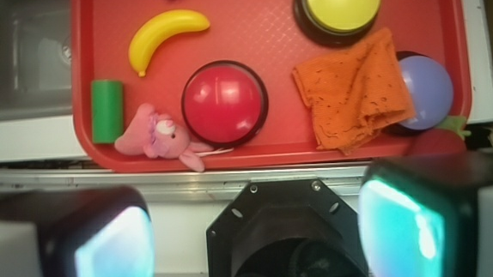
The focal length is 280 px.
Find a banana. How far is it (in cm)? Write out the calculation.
Location: (164, 37)
Edges: (130, 60), (196, 11)
Size in pixels = √((196 − 130)² + (60 − 11)²) = 82 px
Physical size ≈ 8.0 cm
Depth = focal length × physical size / size in pixels = 280 × 8.0 / 82 = 27.3 cm
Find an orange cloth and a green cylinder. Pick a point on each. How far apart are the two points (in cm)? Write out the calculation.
Orange cloth: at (356, 93), depth ≈ 26.4 cm
Green cylinder: at (107, 111), depth ≈ 26.1 cm
Difference in the image plane ≈ 23.4 cm
Depth difference = 26.4 − 26.1 = 0.3 cm
Distance = √(difference in the image plane² + depth difference²) = √(23.4² + 0.3²) = 23.4 cm
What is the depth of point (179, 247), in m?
0.275
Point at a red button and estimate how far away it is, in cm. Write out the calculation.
Location: (224, 101)
Edges: (181, 103), (267, 103)
Size in pixels = 267 − 181 = 86 px
Physical size ≈ 8.1 cm
Depth = focal length × physical size / size in pixels = 280 × 8.1 / 86 = 26.4 cm
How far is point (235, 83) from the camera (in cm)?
25.9
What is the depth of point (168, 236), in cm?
27.5
